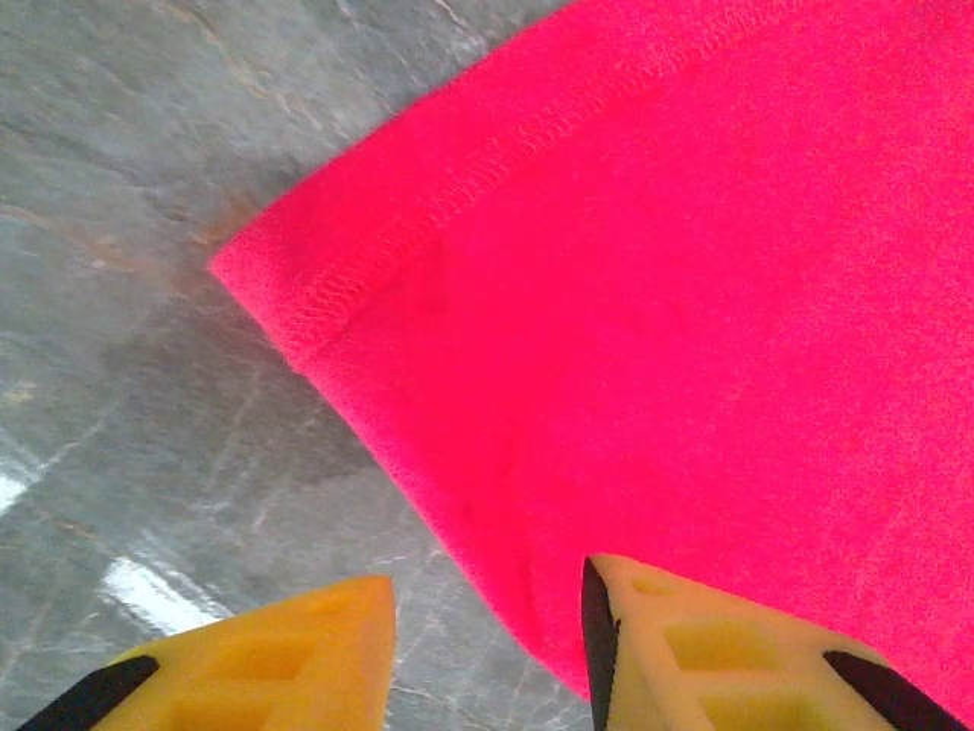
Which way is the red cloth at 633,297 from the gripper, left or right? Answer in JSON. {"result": "right"}
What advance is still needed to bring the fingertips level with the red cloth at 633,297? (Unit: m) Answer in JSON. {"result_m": 0.059}
